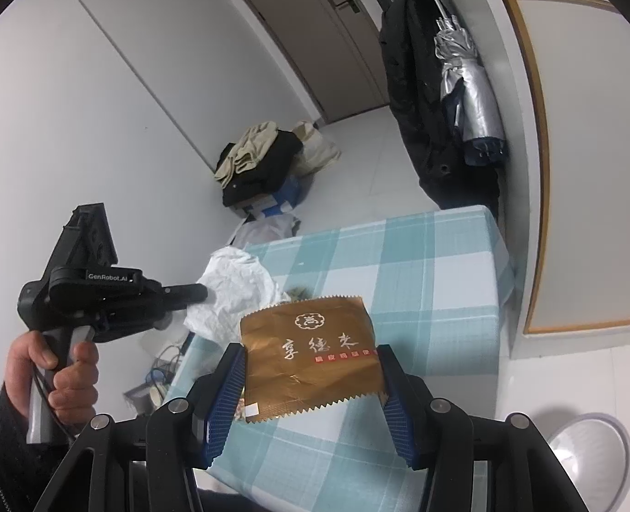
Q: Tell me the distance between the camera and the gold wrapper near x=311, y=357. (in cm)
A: 9.9
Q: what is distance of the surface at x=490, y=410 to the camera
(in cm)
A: 17.1
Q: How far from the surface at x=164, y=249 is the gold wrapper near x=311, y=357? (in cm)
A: 127.7
